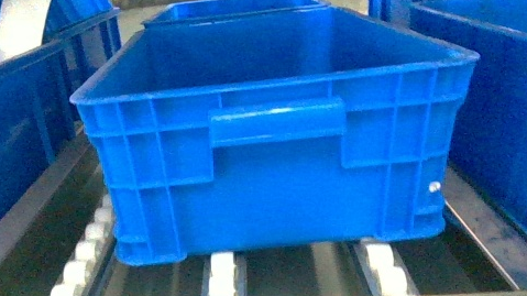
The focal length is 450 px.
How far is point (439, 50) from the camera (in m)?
0.374
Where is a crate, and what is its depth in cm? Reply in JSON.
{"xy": [259, 131], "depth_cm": 33.5}
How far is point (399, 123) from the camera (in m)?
0.351
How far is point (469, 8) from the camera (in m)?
0.652
